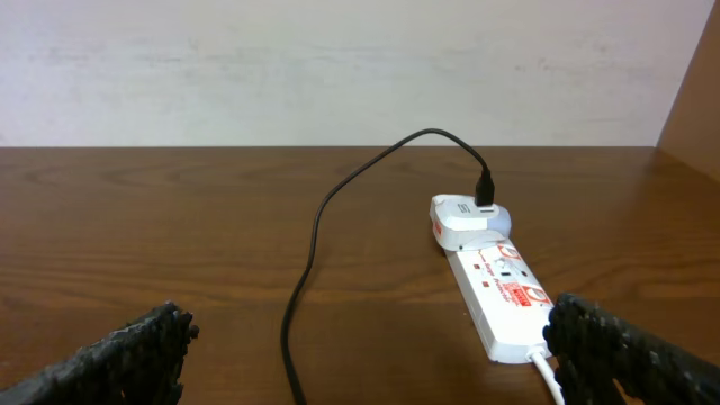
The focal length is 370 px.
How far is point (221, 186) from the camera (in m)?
0.494
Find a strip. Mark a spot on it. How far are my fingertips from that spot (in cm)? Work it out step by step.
Where the fingertips would meet: pixel (356, 335), depth ≈ 9.5 cm
Strip: pixel (502, 289), depth ≈ 29.6 cm
Ahead = object depth − fingertip depth = 29.6 − 9.5 = 20.1 cm
Right of the fingertips ≈ 11.9 cm
Down from the fingertips ≈ 3.7 cm
Straight-line distance = √(ahead² + right² + down²) = √(20.1² + 11.9² + 3.7²) = 23.6 cm
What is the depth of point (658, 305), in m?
0.319
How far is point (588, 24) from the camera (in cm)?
53.5
